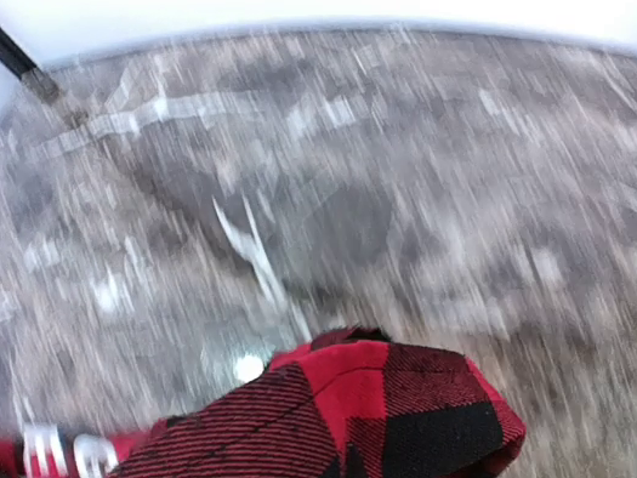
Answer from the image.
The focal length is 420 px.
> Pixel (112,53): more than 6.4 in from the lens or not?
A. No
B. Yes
B
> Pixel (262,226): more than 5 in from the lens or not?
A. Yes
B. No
A
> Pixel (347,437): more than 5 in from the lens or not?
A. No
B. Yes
A
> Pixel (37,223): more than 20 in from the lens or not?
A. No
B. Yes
A
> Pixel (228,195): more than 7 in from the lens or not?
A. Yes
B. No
A
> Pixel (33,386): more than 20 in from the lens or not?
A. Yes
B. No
B
